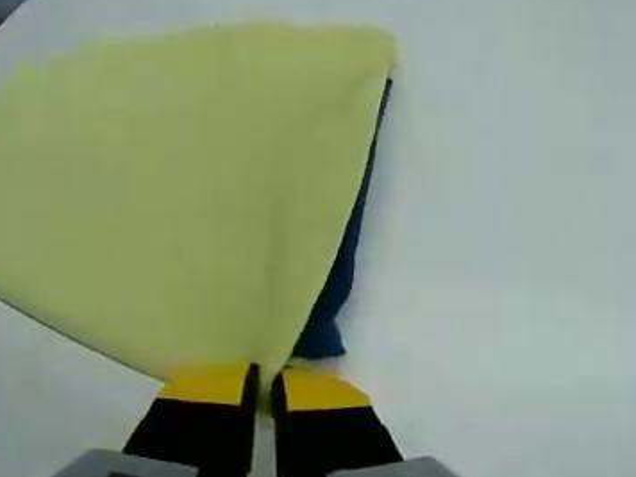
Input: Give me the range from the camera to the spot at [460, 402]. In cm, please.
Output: 12.0 cm.
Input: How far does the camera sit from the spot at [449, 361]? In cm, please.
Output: 12.8 cm.
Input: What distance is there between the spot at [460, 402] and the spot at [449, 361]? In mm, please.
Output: 16 mm.
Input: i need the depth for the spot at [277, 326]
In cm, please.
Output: 12.7 cm.
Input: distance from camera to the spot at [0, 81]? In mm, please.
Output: 287 mm.
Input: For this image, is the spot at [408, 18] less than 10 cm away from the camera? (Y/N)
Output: N.
